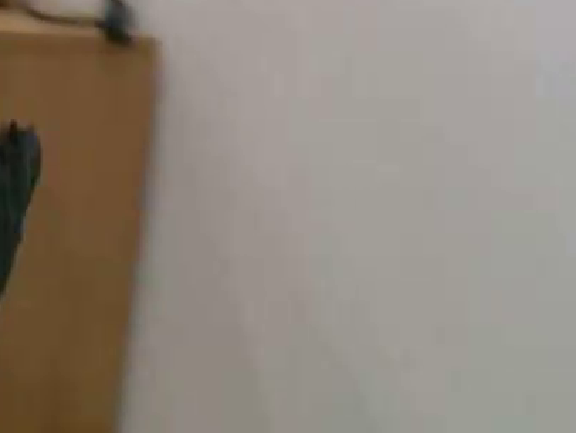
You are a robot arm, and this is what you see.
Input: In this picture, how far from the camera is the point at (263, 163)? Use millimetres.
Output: 774mm
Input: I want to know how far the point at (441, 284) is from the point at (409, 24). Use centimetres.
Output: 19.7cm
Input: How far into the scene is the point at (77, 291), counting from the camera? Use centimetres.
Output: 75.5cm
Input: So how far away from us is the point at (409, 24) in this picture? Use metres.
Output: 0.690m
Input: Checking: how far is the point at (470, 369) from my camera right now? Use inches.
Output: 27.3in
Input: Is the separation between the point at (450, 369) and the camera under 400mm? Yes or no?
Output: no
